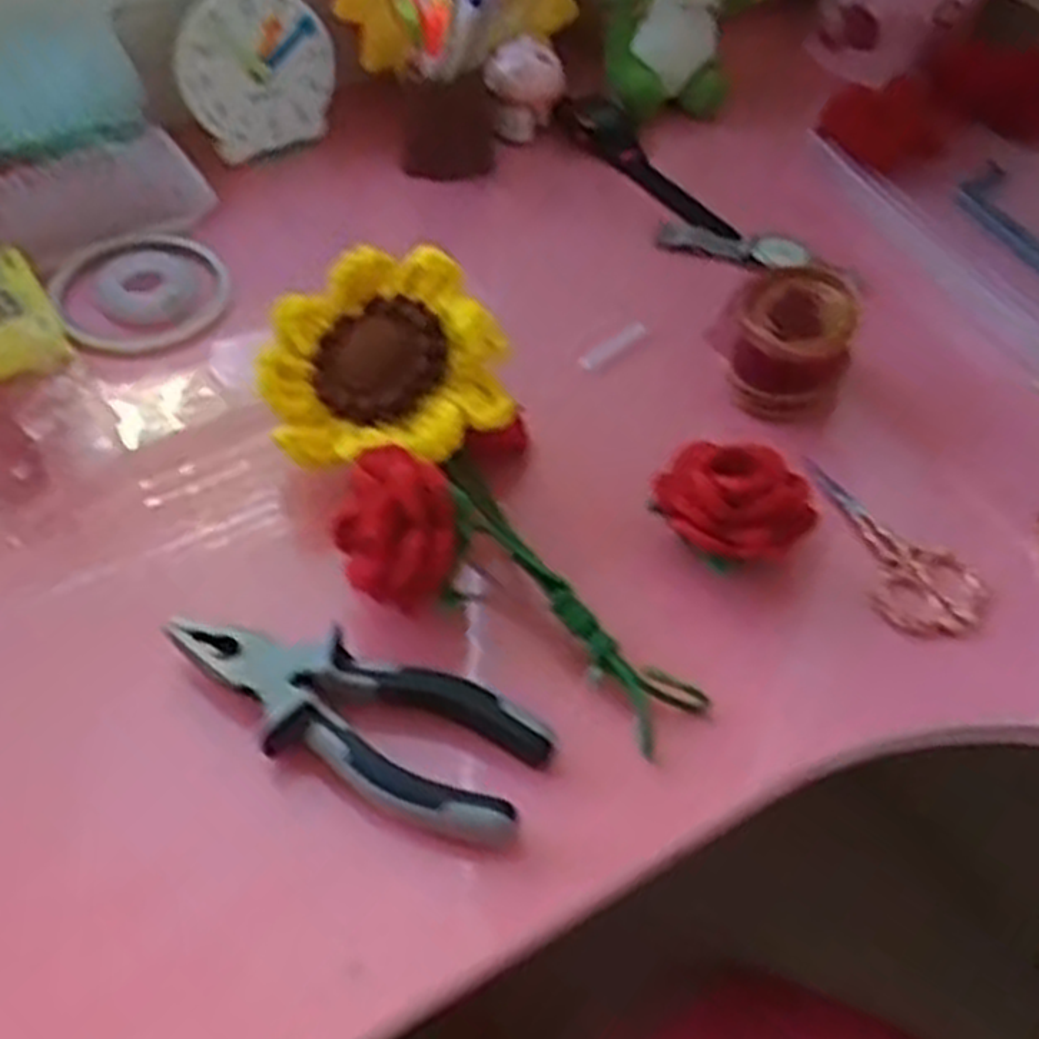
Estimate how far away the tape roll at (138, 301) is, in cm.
60.0
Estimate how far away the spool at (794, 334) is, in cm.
56.7
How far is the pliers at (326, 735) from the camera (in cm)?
43.2
